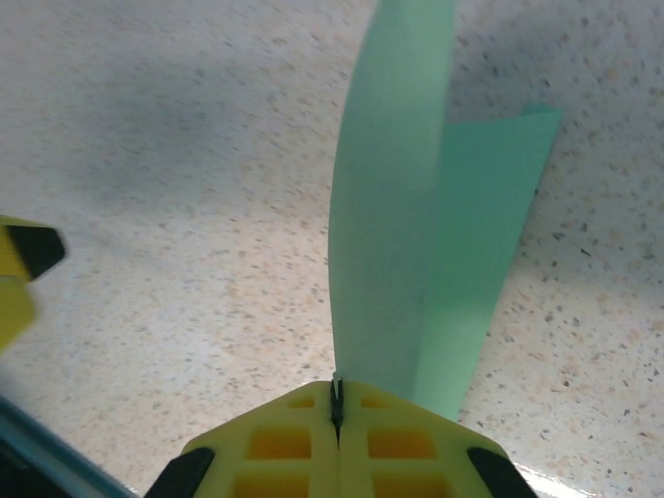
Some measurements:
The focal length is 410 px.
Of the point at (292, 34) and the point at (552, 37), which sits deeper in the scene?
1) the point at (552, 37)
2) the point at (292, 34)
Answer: 2)
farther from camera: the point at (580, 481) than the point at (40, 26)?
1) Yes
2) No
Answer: 2)
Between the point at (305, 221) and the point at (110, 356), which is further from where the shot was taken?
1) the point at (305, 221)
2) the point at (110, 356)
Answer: 2)
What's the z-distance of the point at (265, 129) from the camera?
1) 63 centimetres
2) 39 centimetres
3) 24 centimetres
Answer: 3)
